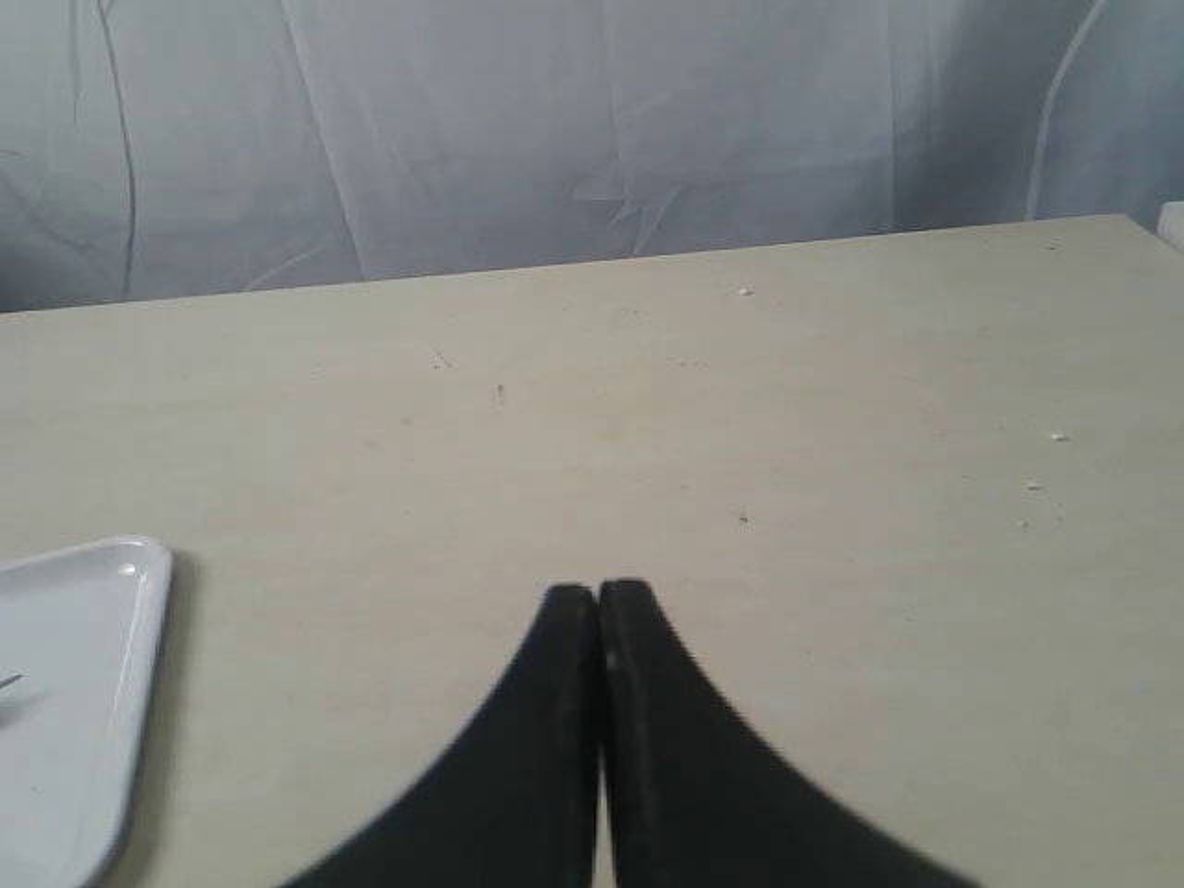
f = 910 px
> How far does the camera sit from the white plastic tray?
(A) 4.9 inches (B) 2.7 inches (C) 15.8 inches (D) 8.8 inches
C
